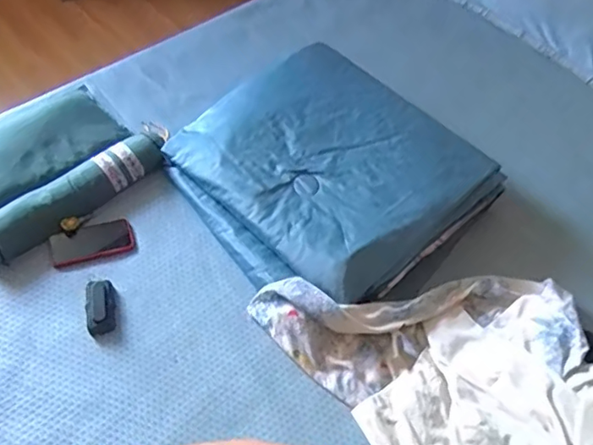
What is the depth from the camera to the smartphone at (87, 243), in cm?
114.1
